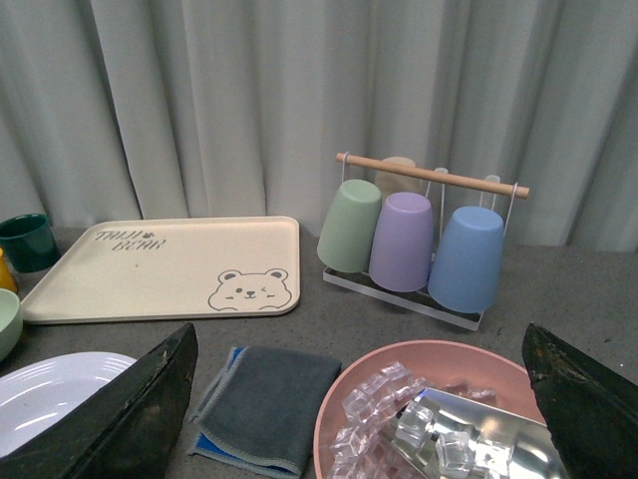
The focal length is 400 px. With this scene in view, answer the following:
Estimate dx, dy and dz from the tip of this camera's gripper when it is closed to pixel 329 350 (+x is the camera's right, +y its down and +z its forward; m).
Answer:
(0.004, 0.107, 0.383)

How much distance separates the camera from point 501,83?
586 millimetres

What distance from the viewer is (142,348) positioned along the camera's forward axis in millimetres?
487

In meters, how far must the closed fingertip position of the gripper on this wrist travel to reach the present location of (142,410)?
0.050

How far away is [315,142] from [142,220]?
36.3cm

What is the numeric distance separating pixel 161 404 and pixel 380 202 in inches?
17.09

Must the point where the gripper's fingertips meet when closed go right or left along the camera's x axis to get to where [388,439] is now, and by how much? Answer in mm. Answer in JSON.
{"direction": "right", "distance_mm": 45}

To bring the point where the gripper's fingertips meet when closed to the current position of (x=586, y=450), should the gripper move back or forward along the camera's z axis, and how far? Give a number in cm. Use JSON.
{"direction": "back", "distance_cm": 2.1}

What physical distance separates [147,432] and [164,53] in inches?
25.68

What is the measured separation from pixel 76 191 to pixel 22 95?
0.169m

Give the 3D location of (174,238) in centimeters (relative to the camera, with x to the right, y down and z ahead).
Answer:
(-25.8, -1.1, 70.8)

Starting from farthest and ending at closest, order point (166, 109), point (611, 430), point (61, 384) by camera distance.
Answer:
point (166, 109)
point (61, 384)
point (611, 430)

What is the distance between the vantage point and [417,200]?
18.77 inches

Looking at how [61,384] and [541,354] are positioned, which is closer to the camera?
[541,354]

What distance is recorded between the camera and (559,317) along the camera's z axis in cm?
53.4

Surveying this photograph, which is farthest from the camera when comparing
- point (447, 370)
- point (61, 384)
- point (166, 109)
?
point (166, 109)

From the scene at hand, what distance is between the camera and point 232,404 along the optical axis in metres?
0.396

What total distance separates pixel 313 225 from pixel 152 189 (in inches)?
11.59

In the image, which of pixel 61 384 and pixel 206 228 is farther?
pixel 206 228

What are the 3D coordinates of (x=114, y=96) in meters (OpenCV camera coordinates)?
(-0.312, -0.225, 0.598)

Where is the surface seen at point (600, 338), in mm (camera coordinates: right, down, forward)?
(358, 120, 500)

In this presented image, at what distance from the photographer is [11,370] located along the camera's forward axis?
0.462 m

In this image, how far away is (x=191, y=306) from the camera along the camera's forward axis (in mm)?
547

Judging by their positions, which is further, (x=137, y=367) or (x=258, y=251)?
(x=258, y=251)

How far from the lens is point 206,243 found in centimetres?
69.2

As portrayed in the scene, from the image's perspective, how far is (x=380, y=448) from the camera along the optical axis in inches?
12.04

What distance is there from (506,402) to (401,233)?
0.679 feet
